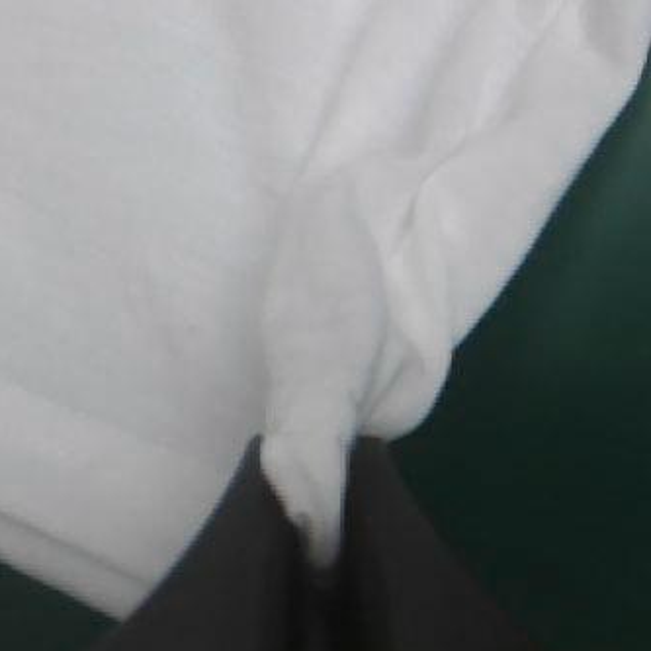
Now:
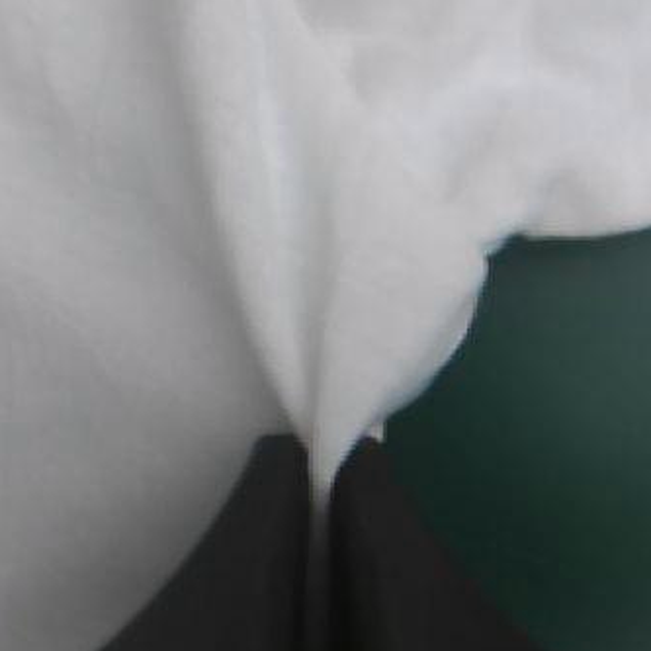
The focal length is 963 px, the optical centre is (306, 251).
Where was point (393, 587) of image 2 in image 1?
on the gripper
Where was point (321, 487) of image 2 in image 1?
on the gripper
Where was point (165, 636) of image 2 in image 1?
on the gripper
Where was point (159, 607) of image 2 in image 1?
on the gripper
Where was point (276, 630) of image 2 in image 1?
on the gripper
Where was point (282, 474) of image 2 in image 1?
on the gripper
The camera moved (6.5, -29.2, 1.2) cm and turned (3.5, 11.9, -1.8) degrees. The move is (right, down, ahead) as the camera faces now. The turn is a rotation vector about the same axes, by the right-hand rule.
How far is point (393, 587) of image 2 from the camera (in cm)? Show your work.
Match in image 1: it moves with the camera, so can't triangulate
Depth: about 8.4 cm
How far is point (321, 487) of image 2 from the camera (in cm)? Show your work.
Match in image 1: it moves with the camera, so can't triangulate
Depth: about 10.4 cm
